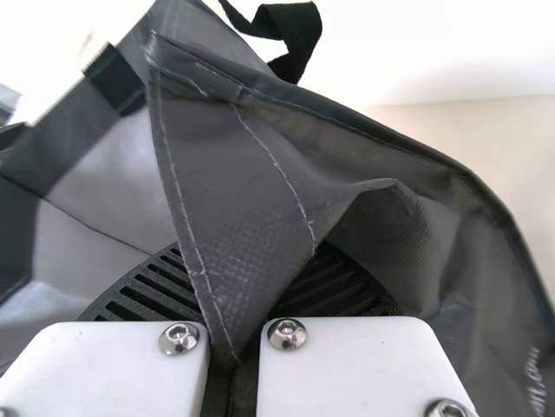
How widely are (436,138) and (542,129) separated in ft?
0.385

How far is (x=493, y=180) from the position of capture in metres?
0.393

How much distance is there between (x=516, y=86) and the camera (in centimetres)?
38.8

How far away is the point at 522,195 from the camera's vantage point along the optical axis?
365 millimetres

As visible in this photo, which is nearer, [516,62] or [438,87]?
[516,62]

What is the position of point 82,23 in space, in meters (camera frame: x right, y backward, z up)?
(-0.363, -0.627, 0.342)

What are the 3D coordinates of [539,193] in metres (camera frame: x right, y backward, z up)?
(0.277, -0.356, 0.015)

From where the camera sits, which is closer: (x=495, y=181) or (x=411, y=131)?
(x=495, y=181)

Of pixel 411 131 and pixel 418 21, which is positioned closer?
pixel 418 21

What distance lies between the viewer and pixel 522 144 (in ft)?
1.267

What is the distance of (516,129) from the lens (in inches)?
15.67

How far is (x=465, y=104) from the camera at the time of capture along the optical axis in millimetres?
453

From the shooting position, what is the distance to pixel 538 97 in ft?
1.284

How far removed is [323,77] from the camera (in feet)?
1.753

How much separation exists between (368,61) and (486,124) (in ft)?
0.560

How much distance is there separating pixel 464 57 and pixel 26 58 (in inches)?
31.75

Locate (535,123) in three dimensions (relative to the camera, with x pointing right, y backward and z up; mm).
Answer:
(294, -385, 96)

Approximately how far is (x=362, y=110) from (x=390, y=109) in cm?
5.3

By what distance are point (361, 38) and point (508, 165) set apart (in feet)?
0.756

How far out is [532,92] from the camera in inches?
15.29

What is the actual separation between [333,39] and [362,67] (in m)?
0.059
